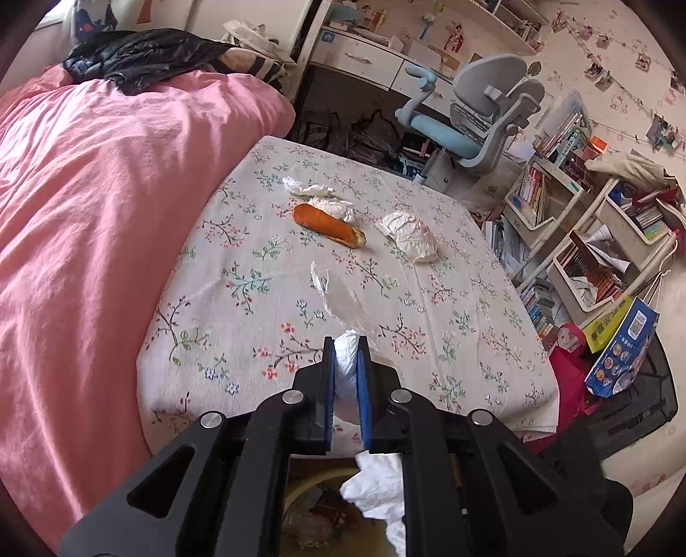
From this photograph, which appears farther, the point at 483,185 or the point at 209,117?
the point at 483,185

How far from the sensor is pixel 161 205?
21.0 cm

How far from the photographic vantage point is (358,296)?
0.268 meters

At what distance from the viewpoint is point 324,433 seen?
64 mm

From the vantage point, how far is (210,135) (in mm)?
323

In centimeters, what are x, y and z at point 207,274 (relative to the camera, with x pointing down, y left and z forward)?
(-0.4, 11.8, 21.3)

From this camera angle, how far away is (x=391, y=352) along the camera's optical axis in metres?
0.234

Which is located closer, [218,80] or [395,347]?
[395,347]

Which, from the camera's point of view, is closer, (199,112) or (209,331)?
(209,331)

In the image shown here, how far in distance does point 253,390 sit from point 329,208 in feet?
0.800

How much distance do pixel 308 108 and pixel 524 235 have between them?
1497mm

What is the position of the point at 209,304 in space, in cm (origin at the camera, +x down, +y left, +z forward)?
(2.1, 10.7, 19.5)

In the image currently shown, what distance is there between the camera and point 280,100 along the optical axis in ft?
1.941

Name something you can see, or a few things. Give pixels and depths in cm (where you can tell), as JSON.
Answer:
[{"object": "floral sheet", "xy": [449, 326], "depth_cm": 28.8}, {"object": "orange wrapper", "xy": [328, 225], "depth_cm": 30.6}, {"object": "pink duvet", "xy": [86, 214]}, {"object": "white tissue wad", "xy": [344, 373], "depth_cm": 10.5}, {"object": "paper ball", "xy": [411, 236], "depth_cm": 34.3}, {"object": "cream bin", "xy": [300, 484], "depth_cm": 25.8}]

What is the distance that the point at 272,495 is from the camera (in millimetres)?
39

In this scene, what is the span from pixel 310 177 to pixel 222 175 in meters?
0.144

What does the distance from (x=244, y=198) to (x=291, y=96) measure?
99.9cm

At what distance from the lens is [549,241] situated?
2.584 feet
